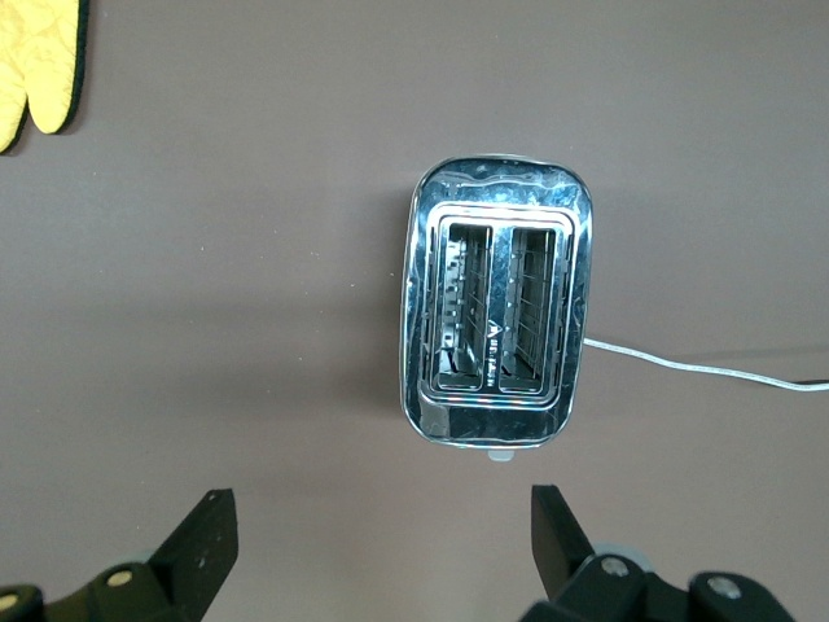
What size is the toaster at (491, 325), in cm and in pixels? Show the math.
Real span: about 24.7 cm
Opposite edges: (481, 447), (506, 156)
Apparent span = sqrt((506 - 481)^2 + (447 - 156)^2) = 292 px
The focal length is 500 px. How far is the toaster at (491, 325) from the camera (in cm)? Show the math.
Depth = focal length * real span / apparent span = 500 * 24.7 / 292 = 42.3 cm
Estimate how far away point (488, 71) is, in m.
0.561
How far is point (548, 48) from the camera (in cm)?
55.8
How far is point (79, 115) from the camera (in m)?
0.564
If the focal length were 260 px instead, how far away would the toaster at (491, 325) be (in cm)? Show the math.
Depth = focal length * real span / apparent span = 260 * 24.7 / 292 = 22.0 cm
